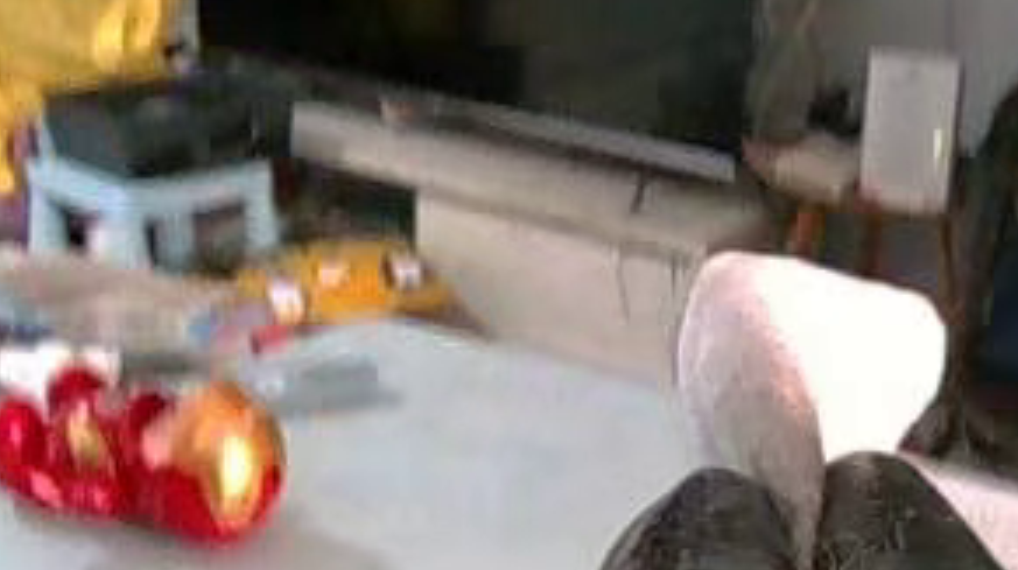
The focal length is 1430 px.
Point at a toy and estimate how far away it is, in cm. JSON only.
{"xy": [187, 463], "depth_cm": 85.5}
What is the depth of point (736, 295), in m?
0.112
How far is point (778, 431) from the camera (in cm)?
9.8
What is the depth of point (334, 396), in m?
1.086
